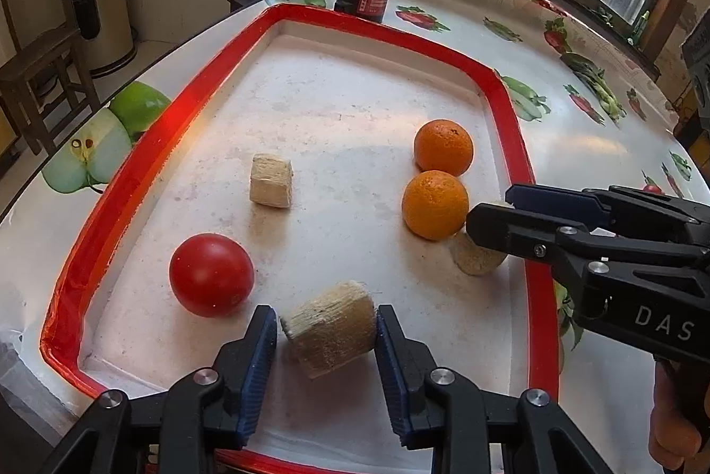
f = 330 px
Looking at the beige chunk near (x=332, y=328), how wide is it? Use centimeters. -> 3.1
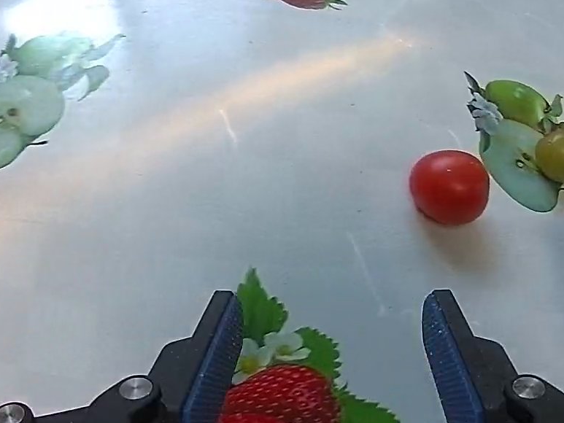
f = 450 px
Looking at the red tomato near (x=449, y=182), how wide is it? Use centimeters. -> 3.4
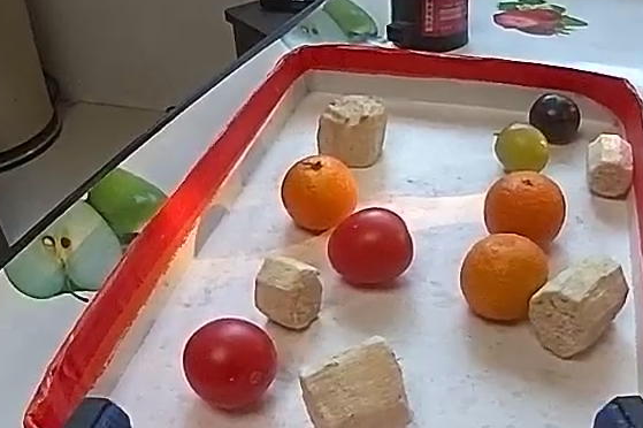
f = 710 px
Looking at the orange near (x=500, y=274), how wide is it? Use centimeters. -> 3.0
